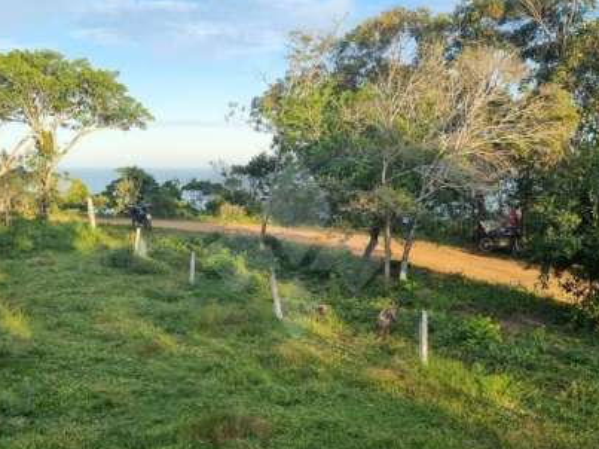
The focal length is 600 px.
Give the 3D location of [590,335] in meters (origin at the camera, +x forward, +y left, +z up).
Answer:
(13.34, -6.54, -2.49)

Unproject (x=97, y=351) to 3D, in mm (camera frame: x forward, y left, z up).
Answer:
(10485, 3584, -2256)

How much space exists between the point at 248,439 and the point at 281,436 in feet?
1.33

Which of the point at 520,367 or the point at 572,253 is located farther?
the point at 572,253

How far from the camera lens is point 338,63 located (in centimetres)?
3162

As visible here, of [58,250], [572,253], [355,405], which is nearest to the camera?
[355,405]

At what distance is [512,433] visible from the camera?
7.31 metres

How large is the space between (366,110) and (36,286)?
35.6ft

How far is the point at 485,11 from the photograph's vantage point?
24.7 m

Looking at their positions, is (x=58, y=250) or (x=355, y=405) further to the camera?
(x=58, y=250)

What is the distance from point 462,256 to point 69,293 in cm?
1619

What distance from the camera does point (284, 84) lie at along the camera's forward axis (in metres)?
23.3

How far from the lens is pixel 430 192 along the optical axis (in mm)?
18035

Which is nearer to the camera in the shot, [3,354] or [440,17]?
[3,354]

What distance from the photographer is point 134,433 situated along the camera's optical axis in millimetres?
7213

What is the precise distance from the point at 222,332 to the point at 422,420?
522cm

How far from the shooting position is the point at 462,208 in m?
21.5

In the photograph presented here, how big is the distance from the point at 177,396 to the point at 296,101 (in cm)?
1530

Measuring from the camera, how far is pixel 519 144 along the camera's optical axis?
58.7 ft

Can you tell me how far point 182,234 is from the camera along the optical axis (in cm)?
2697

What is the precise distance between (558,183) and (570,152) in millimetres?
3392

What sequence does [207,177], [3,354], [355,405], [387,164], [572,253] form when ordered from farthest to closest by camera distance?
[207,177]
[387,164]
[572,253]
[3,354]
[355,405]

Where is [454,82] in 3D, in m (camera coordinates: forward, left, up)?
(18.28, -4.67, 4.28)
